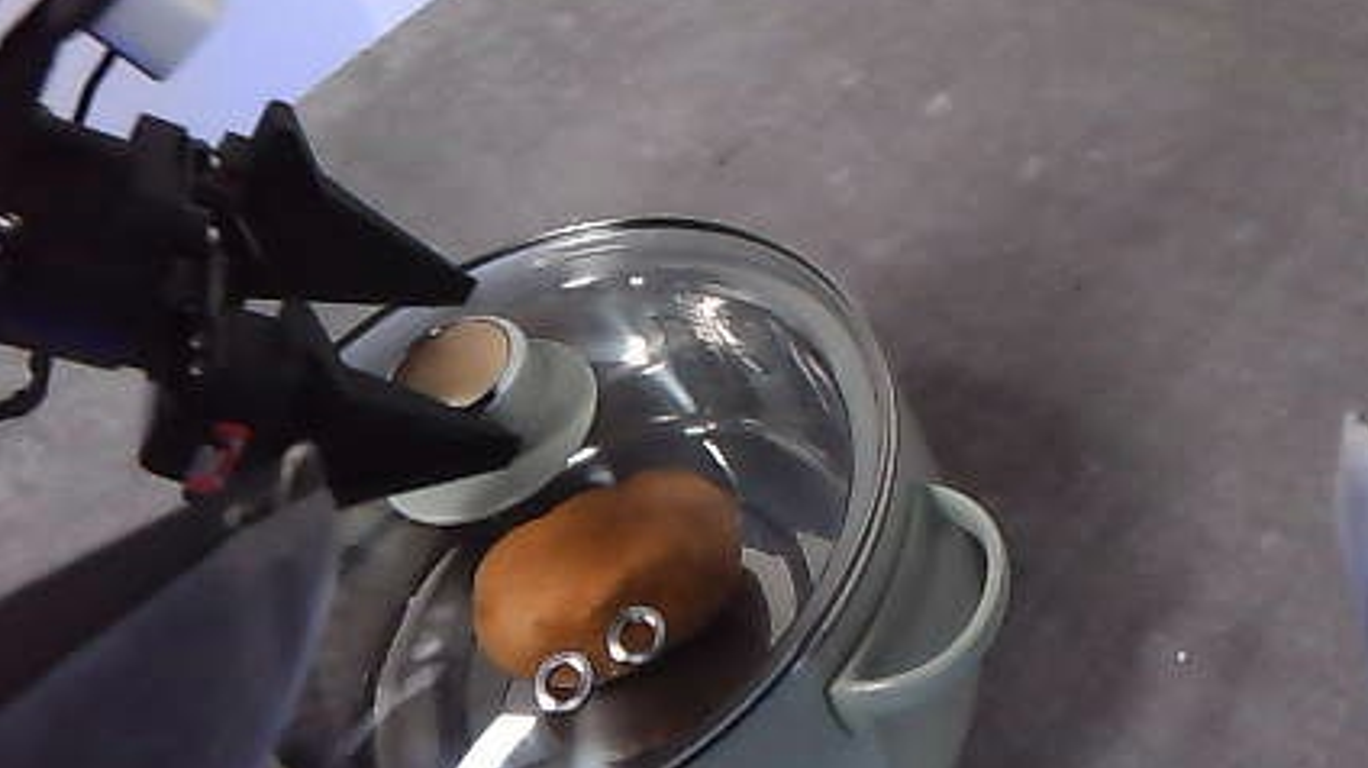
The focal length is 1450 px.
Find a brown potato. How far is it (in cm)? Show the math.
Location: (604, 572)
Edge pixels: (486, 655), (733, 503)
Apparent span = sqrt((733 - 486)^2 + (655 - 503)^2) = 290 px
Real span ≈ 9.5 cm
Depth = focal length * real span / apparent span = 1450 * 9.5 / 290 = 47.5 cm
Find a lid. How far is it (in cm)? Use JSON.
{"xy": [763, 379], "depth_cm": 53.2}
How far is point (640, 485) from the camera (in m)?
0.501
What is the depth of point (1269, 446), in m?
0.565
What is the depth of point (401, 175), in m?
0.862
